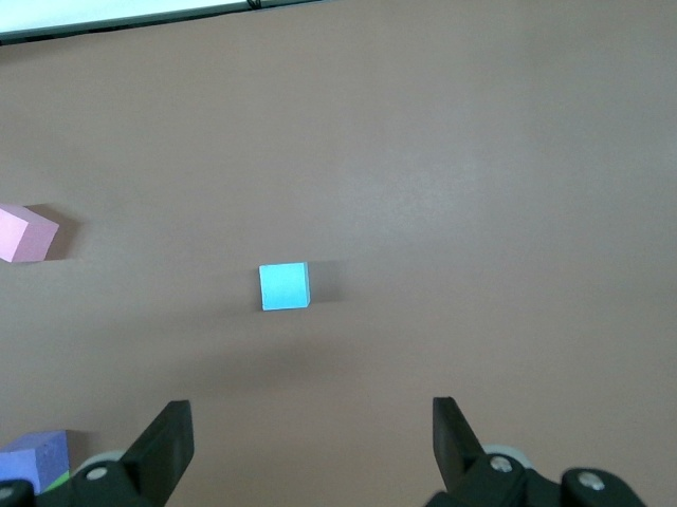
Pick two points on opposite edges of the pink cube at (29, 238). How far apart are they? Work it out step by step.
Real size ≈ 7.2 cm
Edge pixels: (29, 210), (29, 261)
Size in the image = 261 - 210 = 51 px
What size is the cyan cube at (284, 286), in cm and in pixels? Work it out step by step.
Real size ≈ 6.3 cm
Edge pixels: (261, 288), (309, 284)
Size in the image = sqrt((309 - 261)^2 + (288 - 284)^2) = 48 px
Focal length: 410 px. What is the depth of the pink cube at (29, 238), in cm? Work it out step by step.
Distance = focal length * real size / size in the image = 410 * 7.2 / 51 = 57.9 cm
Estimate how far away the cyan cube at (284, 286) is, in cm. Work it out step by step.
Distance = focal length * real size / size in the image = 410 * 6.3 / 48 = 53.8 cm
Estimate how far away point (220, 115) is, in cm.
59.6
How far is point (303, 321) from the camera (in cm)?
60.1
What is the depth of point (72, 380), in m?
0.608
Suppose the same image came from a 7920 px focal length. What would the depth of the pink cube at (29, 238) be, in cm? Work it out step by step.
Distance = focal length * real size / size in the image = 7920 * 7.2 / 51 = 1118.1 cm
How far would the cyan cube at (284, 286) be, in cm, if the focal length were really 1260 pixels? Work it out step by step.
Distance = focal length * real size / size in the image = 1260 * 6.3 / 48 = 165.4 cm
